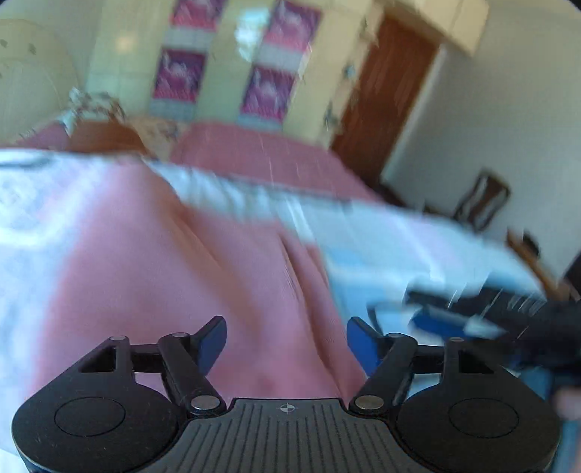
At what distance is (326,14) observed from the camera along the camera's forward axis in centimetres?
177.7

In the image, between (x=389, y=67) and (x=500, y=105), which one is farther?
(x=389, y=67)

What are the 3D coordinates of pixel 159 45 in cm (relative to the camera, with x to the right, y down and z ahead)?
(-99.3, -149.5, 163.5)

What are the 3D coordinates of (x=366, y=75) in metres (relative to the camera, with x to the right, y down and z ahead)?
(0.819, -1.748, 2.614)

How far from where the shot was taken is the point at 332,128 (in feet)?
9.193

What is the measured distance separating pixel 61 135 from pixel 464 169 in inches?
125.57

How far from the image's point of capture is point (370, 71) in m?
2.591

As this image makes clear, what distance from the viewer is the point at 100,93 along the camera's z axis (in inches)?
66.53

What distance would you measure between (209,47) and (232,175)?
1.499 meters

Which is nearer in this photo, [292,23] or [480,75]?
[292,23]

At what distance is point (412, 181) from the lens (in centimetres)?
310.0

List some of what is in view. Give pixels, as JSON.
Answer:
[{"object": "pink garment", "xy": [183, 257]}]

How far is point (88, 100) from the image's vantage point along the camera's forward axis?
116.2cm

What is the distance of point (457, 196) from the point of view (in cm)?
247.6

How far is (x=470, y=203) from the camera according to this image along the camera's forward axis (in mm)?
2278

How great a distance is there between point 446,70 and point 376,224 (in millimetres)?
3236

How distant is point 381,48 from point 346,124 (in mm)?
992

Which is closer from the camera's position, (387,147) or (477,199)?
(477,199)
